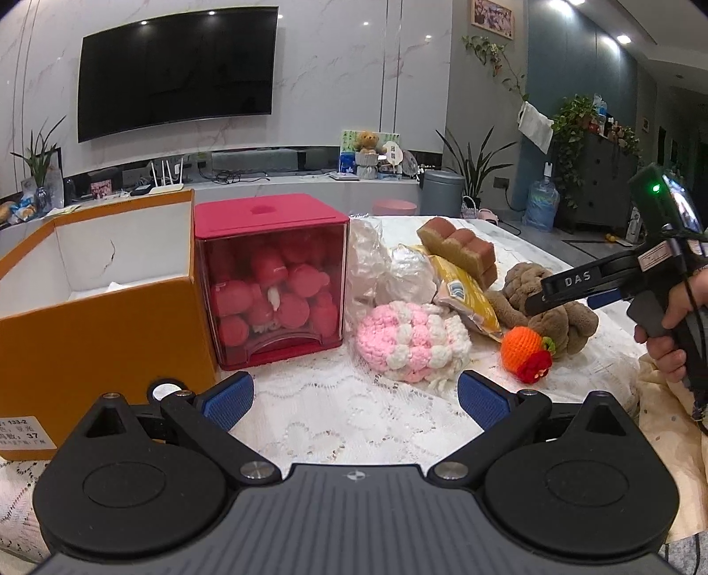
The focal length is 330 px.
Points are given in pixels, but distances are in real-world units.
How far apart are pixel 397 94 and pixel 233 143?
1062 mm

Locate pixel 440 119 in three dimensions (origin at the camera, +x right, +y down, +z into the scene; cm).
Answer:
(58.0, -122.2, 200.6)

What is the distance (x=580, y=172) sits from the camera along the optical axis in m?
2.337

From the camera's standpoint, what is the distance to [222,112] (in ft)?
4.938

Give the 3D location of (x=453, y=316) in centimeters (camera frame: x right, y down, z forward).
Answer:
(9.0, 1.7, 30.0)

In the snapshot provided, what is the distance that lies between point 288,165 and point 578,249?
2207mm

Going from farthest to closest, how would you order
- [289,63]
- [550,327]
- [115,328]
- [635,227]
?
1. [635,227]
2. [289,63]
3. [550,327]
4. [115,328]

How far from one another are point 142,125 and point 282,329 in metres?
1.838

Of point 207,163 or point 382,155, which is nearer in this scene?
point 207,163

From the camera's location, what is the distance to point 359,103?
1.801 metres

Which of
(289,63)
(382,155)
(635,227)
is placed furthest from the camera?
(635,227)

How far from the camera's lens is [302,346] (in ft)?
0.972

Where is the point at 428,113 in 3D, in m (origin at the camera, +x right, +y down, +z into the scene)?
(0.485, -1.242, 1.962)

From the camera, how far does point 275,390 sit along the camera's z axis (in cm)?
25.4

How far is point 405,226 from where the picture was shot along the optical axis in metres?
0.675

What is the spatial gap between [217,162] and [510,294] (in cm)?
186.2

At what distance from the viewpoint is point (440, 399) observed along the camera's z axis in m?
0.253

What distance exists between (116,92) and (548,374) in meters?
2.143

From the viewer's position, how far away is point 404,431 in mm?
224

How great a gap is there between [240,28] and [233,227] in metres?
1.836

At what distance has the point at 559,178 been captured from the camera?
8.022 feet

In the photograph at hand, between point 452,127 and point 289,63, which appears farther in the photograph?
point 452,127

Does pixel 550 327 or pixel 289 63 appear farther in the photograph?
pixel 289 63
